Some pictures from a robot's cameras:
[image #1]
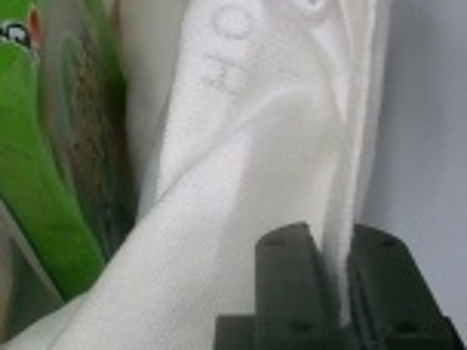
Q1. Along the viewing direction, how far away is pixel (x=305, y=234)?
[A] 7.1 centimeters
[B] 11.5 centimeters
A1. [B] 11.5 centimeters

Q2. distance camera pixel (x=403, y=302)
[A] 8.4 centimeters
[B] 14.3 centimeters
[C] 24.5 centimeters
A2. [A] 8.4 centimeters

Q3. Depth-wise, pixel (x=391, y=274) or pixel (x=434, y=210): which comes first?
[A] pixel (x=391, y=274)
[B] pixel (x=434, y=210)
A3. [A] pixel (x=391, y=274)

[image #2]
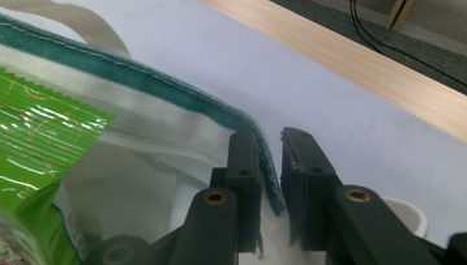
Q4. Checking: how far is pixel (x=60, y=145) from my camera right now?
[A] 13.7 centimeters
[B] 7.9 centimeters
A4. [B] 7.9 centimeters

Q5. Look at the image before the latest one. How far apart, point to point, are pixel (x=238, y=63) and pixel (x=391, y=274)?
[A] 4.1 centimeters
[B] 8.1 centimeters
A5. [B] 8.1 centimeters

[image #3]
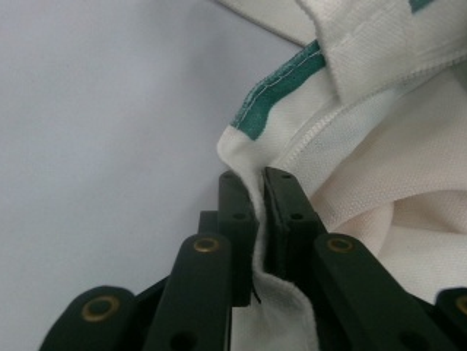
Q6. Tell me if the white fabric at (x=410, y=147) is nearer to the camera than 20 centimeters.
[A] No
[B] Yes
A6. [B] Yes

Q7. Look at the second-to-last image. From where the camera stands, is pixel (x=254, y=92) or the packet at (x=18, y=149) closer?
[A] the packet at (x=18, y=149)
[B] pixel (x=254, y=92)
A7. [A] the packet at (x=18, y=149)

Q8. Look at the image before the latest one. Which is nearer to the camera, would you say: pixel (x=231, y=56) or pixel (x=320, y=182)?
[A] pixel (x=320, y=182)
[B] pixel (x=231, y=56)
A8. [A] pixel (x=320, y=182)

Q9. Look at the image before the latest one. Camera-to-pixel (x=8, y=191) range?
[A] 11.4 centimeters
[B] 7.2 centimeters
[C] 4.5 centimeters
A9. [B] 7.2 centimeters

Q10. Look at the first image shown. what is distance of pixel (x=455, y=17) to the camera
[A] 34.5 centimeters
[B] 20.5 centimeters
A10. [A] 34.5 centimeters

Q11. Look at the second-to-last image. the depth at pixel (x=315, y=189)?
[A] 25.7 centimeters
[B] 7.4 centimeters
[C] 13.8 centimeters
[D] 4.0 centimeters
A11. [B] 7.4 centimeters

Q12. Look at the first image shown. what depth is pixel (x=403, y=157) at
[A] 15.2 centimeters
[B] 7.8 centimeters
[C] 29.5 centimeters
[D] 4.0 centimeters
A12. [C] 29.5 centimeters

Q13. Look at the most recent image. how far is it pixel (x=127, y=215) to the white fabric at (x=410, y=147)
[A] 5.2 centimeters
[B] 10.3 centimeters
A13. [B] 10.3 centimeters

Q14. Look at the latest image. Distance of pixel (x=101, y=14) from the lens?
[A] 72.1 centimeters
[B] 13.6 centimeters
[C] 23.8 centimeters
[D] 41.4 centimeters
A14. [B] 13.6 centimeters

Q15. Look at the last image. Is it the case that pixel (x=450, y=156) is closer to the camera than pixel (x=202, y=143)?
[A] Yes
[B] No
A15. [A] Yes

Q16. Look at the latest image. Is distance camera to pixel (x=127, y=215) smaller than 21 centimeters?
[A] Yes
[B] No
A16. [A] Yes

